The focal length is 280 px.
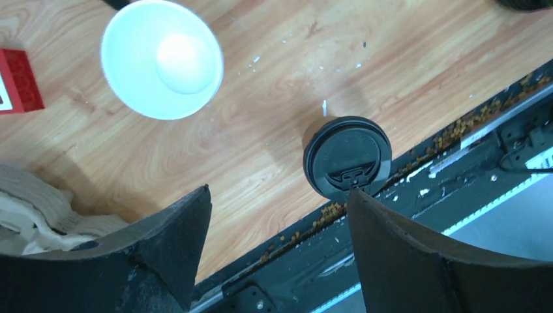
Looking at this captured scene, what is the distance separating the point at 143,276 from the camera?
0.239 feet

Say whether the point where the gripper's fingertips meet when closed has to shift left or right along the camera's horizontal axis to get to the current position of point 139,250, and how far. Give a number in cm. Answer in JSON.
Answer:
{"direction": "left", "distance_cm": 3.5}

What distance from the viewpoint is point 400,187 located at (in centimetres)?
40.6

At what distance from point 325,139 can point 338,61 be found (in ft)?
0.431

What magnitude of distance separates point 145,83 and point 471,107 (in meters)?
0.401

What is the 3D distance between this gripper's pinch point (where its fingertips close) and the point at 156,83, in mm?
143

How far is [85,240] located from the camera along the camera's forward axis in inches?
11.22

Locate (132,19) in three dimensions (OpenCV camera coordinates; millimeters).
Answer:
(-109, -101, 203)

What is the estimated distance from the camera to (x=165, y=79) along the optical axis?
0.221 metres

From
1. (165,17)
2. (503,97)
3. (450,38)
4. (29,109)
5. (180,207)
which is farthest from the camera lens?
(503,97)

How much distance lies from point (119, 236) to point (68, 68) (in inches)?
12.88

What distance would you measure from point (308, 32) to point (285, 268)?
1.083ft

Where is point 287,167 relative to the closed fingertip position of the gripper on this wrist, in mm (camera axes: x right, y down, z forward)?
(10, -6, 229)

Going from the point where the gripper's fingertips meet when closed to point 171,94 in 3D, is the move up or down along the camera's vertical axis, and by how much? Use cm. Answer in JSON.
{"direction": "up", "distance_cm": 6.9}

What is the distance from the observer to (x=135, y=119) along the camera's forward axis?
1.113 ft

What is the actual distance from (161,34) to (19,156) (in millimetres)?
274

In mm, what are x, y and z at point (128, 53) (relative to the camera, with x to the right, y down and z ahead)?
(-115, -80, 211)

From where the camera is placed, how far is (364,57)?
0.347 m

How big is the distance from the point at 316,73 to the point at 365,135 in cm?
12.1

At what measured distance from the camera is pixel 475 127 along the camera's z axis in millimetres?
408

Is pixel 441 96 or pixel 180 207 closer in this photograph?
pixel 180 207

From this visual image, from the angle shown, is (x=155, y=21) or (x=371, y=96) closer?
(x=155, y=21)

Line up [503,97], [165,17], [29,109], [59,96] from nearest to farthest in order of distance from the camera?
[165,17], [29,109], [59,96], [503,97]

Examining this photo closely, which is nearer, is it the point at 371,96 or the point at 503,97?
the point at 371,96

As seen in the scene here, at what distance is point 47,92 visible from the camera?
319 mm

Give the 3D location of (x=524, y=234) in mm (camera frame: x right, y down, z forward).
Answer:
(398, 123, 456)

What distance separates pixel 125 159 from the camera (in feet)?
1.154
